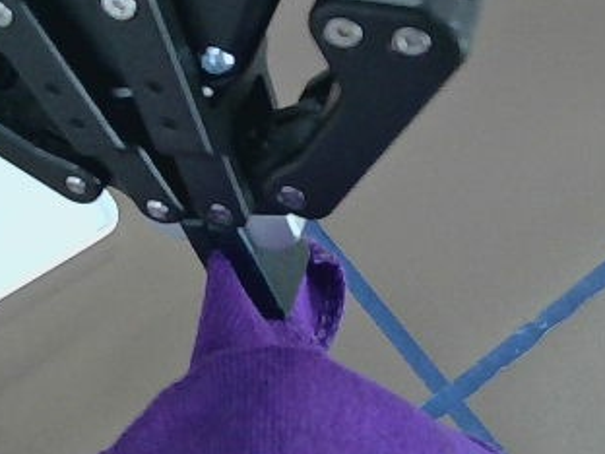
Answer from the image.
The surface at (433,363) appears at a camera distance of 44.0 centimetres.
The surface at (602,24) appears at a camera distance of 53.9 centimetres.
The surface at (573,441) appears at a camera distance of 43.4 centimetres.
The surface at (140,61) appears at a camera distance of 13.2 centimetres.
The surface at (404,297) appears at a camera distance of 45.2 centimetres.
